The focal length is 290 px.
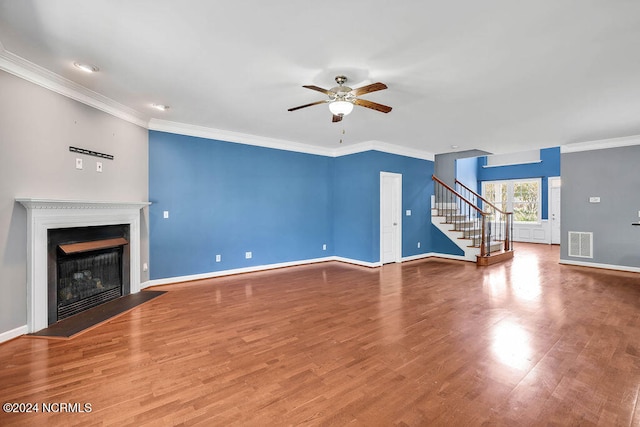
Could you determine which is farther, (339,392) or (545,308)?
(545,308)

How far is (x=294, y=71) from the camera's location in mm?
3102

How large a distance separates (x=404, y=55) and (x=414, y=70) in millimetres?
349

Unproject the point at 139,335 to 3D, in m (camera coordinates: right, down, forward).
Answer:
(-1.85, 1.25, 3.00)

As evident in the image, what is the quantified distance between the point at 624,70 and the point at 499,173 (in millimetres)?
8673

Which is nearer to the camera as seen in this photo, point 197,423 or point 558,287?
point 197,423

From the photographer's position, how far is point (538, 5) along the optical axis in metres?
2.09

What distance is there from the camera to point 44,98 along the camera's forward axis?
322cm

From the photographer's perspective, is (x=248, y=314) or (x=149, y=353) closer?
(x=149, y=353)

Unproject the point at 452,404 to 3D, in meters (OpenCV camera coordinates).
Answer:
(0.88, 1.27, 1.94)

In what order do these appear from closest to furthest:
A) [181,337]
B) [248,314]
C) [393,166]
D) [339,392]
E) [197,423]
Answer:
[197,423], [339,392], [181,337], [248,314], [393,166]

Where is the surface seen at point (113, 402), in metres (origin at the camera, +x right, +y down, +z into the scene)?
(-1.38, 1.26, 1.95)

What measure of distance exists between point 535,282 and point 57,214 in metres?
7.08

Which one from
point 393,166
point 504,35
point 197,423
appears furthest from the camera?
point 393,166

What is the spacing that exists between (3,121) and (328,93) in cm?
320

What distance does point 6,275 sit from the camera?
2846 mm

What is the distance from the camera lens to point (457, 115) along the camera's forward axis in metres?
4.56

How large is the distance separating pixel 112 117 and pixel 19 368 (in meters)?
3.18

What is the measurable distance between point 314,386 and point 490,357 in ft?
5.18

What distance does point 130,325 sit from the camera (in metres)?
3.25

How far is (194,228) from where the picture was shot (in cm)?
516

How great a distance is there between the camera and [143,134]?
15.4ft

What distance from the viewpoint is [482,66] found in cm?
298
